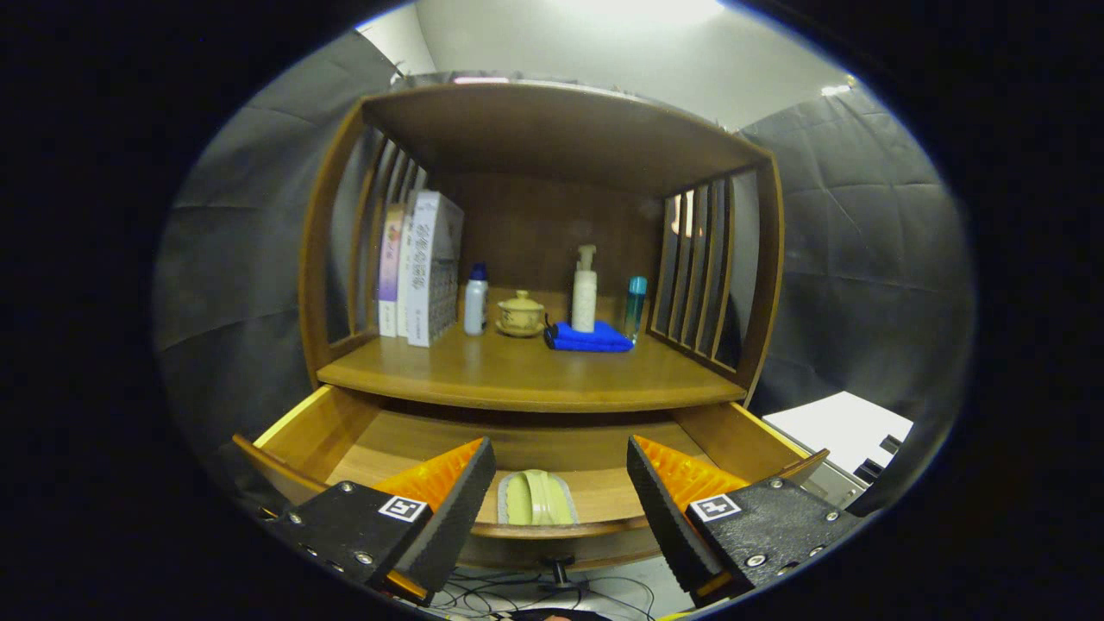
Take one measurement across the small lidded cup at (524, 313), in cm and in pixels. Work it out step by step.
Actual span ≈ 7.6 cm
Edge pixels: (498, 312), (543, 314)
Span in the image = √((543 − 498)² + (314 − 312)²) = 45 px
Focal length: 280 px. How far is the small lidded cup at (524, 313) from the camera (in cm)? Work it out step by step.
Distance from the camera = focal length × actual span ÷ span in the image = 280 × 7.6 ÷ 45 = 47.3 cm
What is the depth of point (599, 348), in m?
0.442
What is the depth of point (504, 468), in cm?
27.7
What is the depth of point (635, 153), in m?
0.363
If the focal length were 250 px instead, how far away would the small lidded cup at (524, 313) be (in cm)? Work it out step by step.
Distance from the camera = focal length × actual span ÷ span in the image = 250 × 7.6 ÷ 45 = 42.2 cm
